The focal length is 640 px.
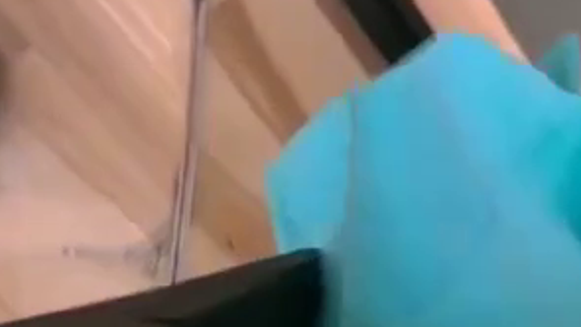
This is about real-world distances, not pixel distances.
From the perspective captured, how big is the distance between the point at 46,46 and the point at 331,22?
0.097 meters

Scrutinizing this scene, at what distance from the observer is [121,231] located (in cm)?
25.3

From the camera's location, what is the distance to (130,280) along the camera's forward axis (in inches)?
10.16

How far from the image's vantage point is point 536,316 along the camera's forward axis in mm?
86

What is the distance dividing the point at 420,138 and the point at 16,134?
180 millimetres

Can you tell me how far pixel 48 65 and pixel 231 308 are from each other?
0.610ft

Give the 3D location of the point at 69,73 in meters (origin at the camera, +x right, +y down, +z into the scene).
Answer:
(-0.074, -0.031, 0.239)

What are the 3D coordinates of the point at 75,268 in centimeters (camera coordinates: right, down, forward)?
(-7.9, 4.0, 25.8)

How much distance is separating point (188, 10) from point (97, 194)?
2.97 inches

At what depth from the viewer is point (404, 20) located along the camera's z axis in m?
0.212

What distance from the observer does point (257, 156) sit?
0.240 meters

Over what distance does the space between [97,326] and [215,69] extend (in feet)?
0.570

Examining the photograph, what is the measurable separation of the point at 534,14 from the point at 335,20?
86.6 centimetres

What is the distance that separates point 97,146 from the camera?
24.5 centimetres

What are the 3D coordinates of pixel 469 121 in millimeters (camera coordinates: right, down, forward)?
(30, -7, 105)

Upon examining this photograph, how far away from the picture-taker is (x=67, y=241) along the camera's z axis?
10.04 inches

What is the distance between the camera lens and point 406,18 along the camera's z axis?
21.2cm

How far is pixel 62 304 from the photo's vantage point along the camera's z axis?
26.2cm
